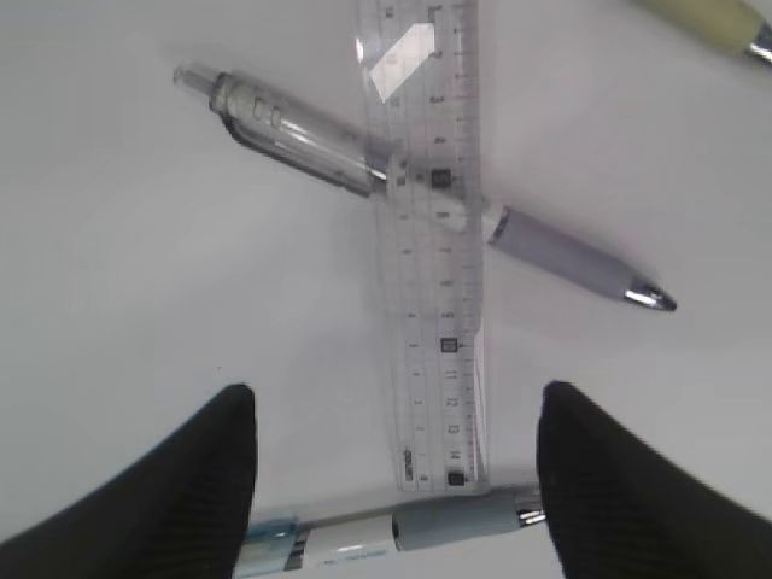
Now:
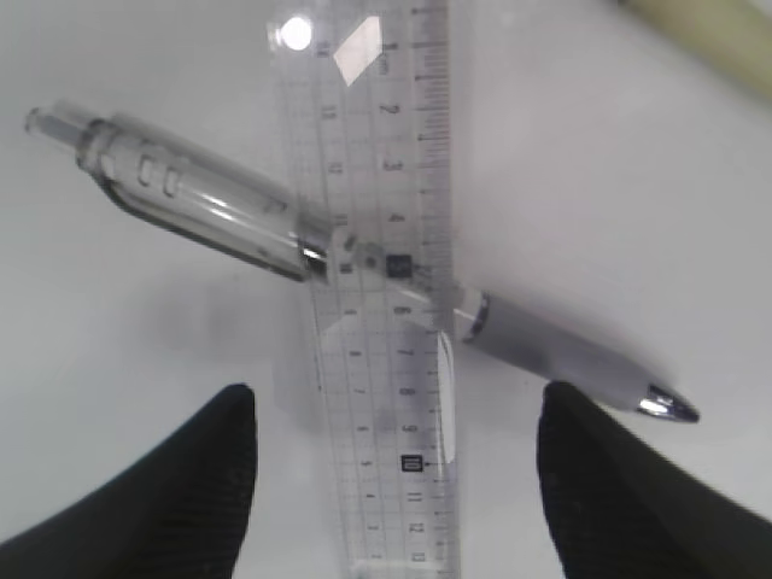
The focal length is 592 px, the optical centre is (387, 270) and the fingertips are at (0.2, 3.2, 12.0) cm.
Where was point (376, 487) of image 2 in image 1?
[421, 367]
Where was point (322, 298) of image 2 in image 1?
[383, 208]
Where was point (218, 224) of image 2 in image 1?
[307, 150]
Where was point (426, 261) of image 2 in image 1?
[461, 174]
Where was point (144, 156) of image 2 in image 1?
[257, 98]
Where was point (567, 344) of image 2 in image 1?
[570, 247]
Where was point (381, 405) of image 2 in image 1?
[425, 295]
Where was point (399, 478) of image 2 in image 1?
[439, 358]
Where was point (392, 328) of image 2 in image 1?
[435, 230]
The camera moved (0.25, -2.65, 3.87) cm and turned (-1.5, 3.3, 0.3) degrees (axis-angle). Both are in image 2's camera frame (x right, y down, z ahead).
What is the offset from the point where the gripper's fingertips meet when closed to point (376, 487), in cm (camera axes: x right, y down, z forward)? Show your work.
Same point in image 1: (421, 367)
Lens distortion: small
With the camera's turn undone = (421, 367) rotated by (1.5, -3.3, -0.3) degrees = (387, 351)
Parallax in y = 351 - 487 = -136 px
Pixels from centre = 351 - 270 = 81 px
Depth = (focal length * move down - pixels from centre * move ahead) / parallax = (592 * (-2.65) - 81 * 3.87) / (-136) = (-1568.8 - 313.47) / (-136) = -1882.27 / (-136) = 13.8 cm
Right of the camera = (x - centre x) * depth / focal length = (376 - 387) * 13.8 / 592 = -0.3 cm
Down from the camera = (y - centre y) * depth / focal length = (487 - 270) * 13.8 / 592 = 5.1 cm
From the fingertips = (right, down, depth) - fingertips = (-0.3, 5.1, 13.8) - (0.2, 3.2, 12.0) = (-0.5, 1.9, 1.8) cm
If I closed now, would that point be between the fingertips? no
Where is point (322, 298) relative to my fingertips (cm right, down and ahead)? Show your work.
Same point in image 1: (383, 208)
Lens distortion: small
With the camera's turn undone = (383, 208) rotated by (1.5, -3.3, -0.3) degrees = (348, 192)
Parallax in y = 192 - 298 = -106 px
Pixels from centre = 192 - 270 = -78 px
Depth = (focal length * move down - pixels from centre * move ahead) / parallax = (592 * (-2.65) - (-78) * 3.87) / (-106) = (-1568.8 - (-301.86)) / (-106) = -1266.94 / (-106) = 12.0 cm
Right of the camera = (x - centre x) * depth / focal length = (322 - 387) * 12.0 / 592 = -1.3 cm
Down from the camera = (y - centre y) * depth / focal length = (298 - 270) * 12.0 / 592 = 0.6 cm
From the fingertips = (right, down, depth) - fingertips = (-1.3, 0.6, 12.0) - (0.2, 3.2, 12.0) = (-1.5, -2.6, 0.0) cm
If I closed now, would that point be between the fingertips? no
